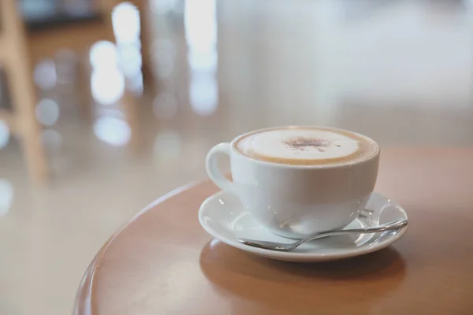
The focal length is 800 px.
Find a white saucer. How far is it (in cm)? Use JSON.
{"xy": [329, 248], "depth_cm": 56.8}
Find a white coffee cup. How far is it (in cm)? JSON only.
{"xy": [296, 190], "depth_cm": 55.3}
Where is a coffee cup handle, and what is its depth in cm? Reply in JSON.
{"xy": [215, 168], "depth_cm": 62.7}
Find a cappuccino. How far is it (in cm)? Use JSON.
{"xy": [306, 146], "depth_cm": 58.9}
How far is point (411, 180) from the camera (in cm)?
71.1
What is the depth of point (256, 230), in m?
0.607
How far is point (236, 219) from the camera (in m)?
0.622
